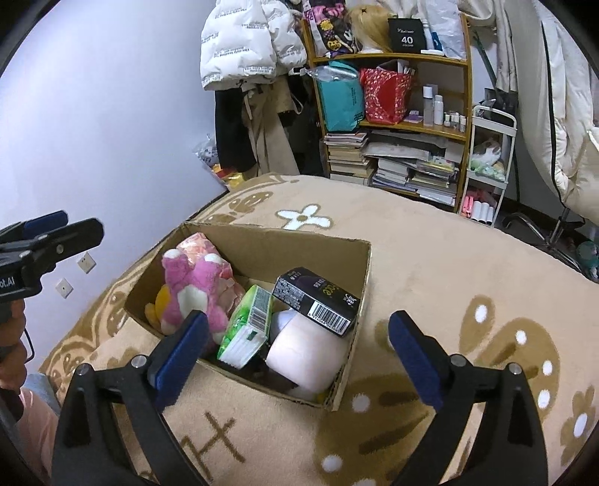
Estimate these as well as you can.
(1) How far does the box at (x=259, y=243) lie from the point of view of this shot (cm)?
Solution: Somewhere near 26cm.
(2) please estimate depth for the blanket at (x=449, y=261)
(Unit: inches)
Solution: It's about 12in away.
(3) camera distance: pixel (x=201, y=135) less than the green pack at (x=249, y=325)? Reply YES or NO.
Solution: NO
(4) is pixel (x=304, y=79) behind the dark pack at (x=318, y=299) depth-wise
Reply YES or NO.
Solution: YES
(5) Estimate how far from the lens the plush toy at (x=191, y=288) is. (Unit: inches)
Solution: I'd estimate 8in.
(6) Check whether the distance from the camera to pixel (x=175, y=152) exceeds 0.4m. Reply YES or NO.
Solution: YES
